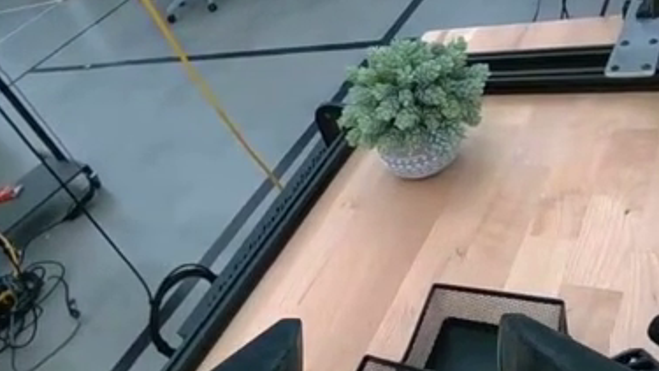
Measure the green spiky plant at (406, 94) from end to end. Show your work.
Actual size ≈ 13.6 cm
Edge pixels: (348, 94), (480, 94)
Apparent size = 480 - 348 = 132 px
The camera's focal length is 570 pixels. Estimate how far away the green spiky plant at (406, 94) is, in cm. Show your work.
Distance = focal length × actual size / apparent size = 570 × 13.6 / 132 = 58.7 cm
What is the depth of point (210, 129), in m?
2.945
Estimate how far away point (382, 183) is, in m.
0.665
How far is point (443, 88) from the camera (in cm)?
56.3
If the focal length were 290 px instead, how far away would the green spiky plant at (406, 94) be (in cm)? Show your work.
Distance = focal length × actual size / apparent size = 290 × 13.6 / 132 = 29.9 cm
